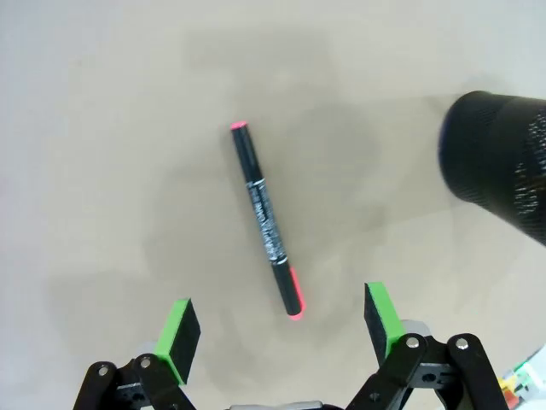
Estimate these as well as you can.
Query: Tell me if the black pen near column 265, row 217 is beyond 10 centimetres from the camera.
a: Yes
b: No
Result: a
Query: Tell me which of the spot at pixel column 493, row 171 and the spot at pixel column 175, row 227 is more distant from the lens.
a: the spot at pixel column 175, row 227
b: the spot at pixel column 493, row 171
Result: a
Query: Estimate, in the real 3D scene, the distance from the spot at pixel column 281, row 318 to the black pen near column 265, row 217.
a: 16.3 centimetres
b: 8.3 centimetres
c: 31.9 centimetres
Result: b
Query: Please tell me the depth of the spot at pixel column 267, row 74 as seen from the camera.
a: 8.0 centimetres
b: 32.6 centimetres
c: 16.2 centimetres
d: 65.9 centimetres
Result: c
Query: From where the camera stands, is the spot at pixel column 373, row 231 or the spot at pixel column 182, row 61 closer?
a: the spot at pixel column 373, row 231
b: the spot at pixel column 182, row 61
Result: b
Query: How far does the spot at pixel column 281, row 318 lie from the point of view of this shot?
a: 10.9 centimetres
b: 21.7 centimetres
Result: b
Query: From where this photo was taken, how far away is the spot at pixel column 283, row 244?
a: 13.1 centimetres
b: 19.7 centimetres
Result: b
